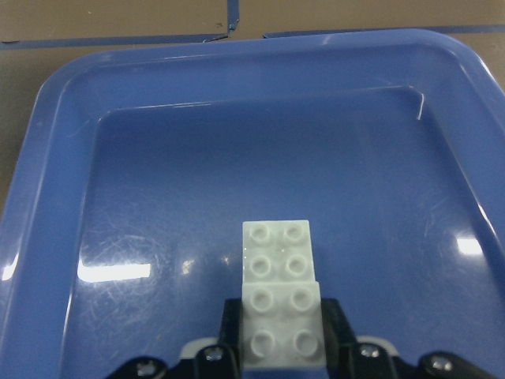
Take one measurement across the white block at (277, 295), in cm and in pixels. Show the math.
True size ≈ 3.1 cm
Opposite edges: (241, 296), (319, 294)
Size in pixels = √((319 - 241)² + (296 - 294)²) = 78 px
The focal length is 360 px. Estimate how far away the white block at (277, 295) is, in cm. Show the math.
Depth = focal length × true size / size in pixels = 360 × 3.1 / 78 = 14.3 cm
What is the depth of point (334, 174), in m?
0.214
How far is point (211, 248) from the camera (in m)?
0.190
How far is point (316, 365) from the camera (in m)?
0.134
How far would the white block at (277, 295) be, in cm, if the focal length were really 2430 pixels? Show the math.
Depth = focal length × true size / size in pixels = 2430 × 3.1 / 78 = 96.6 cm
